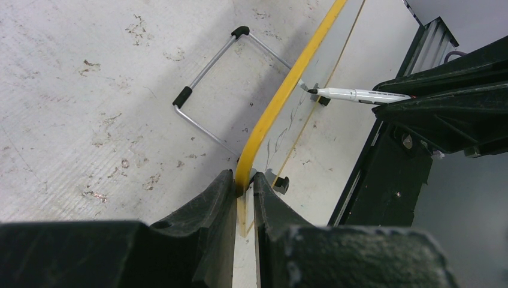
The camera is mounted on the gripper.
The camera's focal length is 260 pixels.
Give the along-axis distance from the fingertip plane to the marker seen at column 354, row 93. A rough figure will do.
Approx. 7 centimeters.

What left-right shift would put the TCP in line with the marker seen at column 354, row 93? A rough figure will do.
Right: 8 centimeters.

